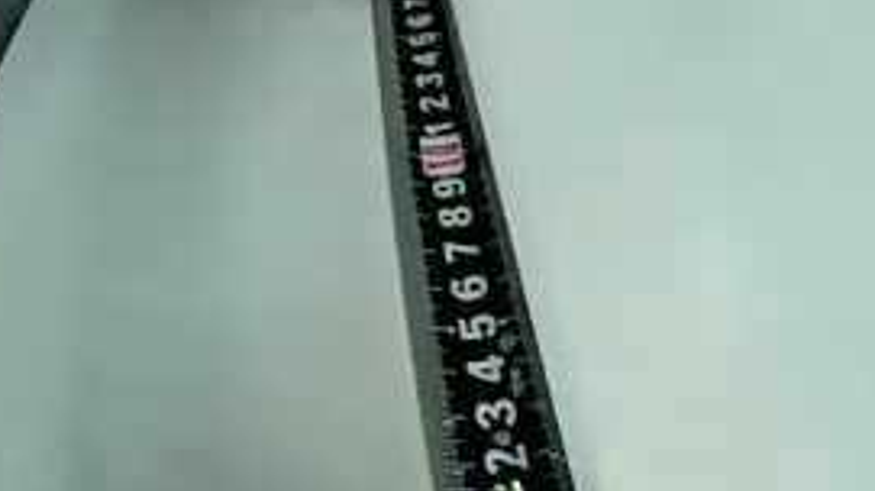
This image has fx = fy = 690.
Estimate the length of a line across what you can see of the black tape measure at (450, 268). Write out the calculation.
True size: about 2.5 cm
Edge pixels: (407, 280), (510, 253)
Size in the image = sqrt((510 - 407)^2 + (280 - 253)^2) = 106 px
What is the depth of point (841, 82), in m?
0.193
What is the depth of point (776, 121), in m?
0.186
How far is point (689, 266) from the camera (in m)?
0.160
